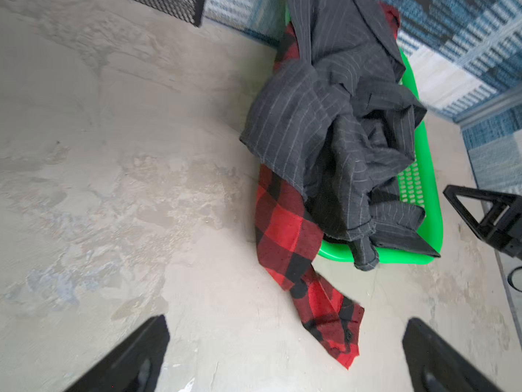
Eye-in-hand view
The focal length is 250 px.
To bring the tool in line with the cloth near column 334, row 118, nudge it right.
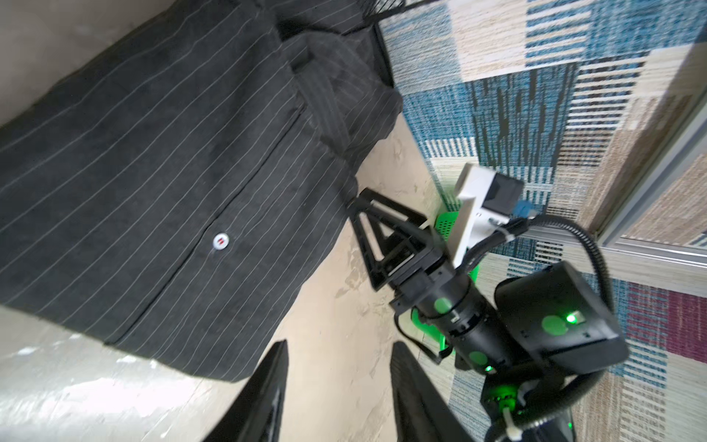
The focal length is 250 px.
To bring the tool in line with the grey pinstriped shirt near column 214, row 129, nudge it left.
